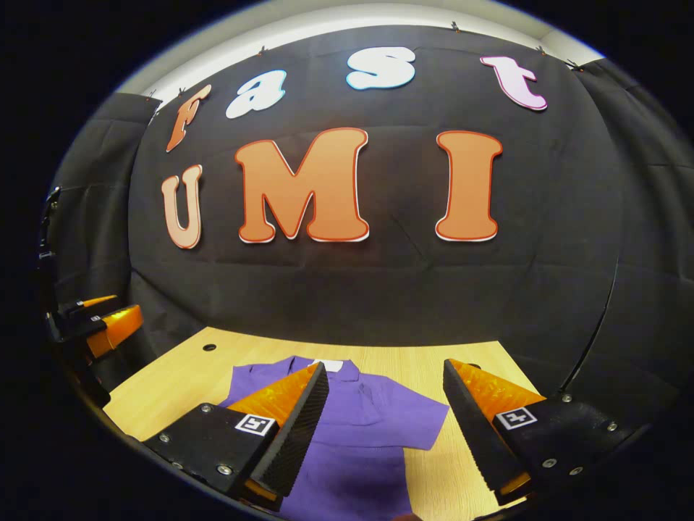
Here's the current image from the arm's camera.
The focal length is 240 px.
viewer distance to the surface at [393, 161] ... 46.7 cm.
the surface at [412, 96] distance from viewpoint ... 40.5 cm.
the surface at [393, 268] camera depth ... 56.2 cm.
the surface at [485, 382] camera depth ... 9.2 cm.
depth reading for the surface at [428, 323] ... 61.5 cm.
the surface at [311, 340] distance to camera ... 71.2 cm.
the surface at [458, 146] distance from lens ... 42.2 cm.
